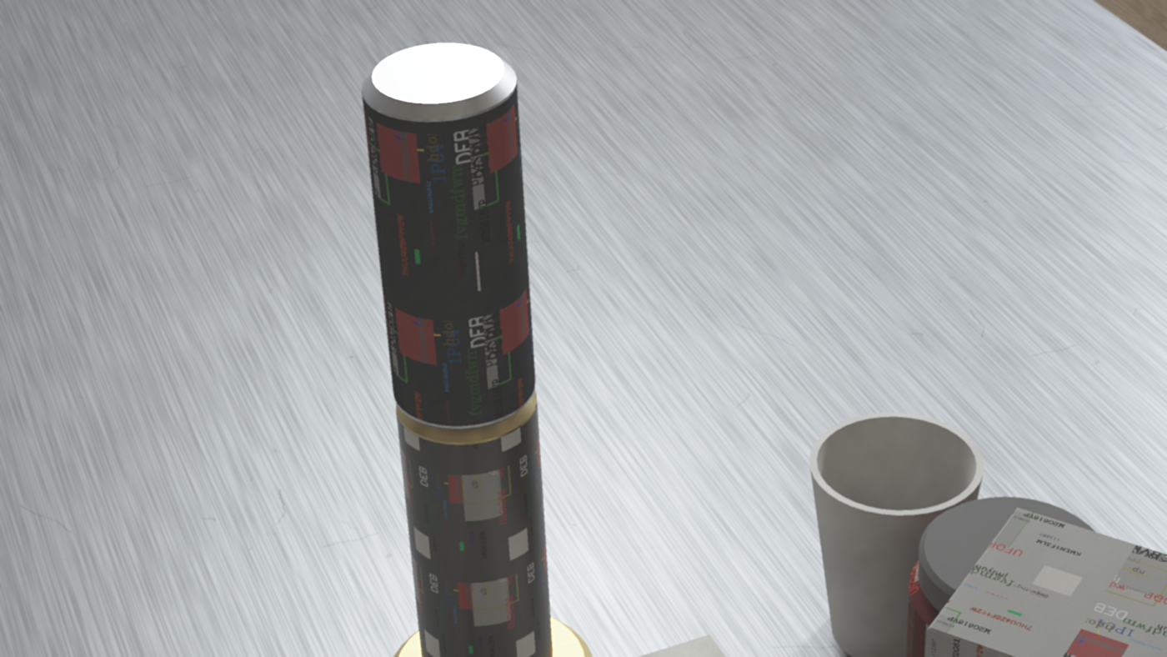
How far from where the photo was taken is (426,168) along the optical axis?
772 millimetres

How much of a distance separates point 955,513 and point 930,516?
0.024 meters

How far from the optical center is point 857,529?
3.037 ft

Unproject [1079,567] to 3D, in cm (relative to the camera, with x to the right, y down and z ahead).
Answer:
(15.2, 7.3, 70.4)

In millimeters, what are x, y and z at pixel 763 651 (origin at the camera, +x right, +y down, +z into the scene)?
(77, 138, 982)

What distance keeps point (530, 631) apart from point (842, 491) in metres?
0.162

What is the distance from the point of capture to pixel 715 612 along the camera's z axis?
1.005 meters

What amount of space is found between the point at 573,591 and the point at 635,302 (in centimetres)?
24.2

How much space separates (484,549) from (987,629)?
9.48 inches

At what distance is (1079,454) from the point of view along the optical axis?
1091 mm

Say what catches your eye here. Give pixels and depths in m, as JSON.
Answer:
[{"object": "cup", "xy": [878, 538], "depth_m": 0.923}]

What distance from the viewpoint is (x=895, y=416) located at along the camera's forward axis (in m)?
0.970

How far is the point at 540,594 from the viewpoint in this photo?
0.894 m

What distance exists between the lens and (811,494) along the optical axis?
3.521 ft

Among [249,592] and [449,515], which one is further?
[249,592]

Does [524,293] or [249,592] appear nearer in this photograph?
[524,293]

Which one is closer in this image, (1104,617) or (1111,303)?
(1104,617)

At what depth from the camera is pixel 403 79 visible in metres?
0.778
